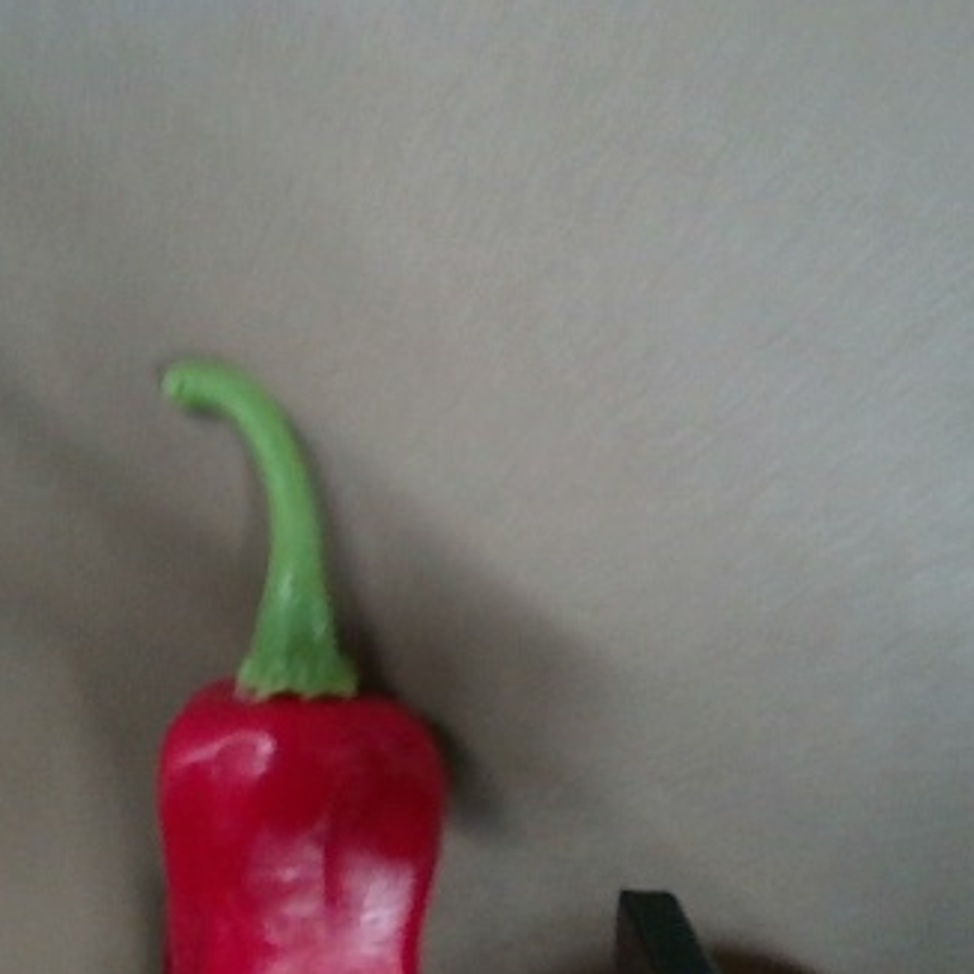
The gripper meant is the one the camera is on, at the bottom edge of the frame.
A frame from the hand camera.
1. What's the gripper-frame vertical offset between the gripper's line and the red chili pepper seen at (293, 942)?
0.4 inches up
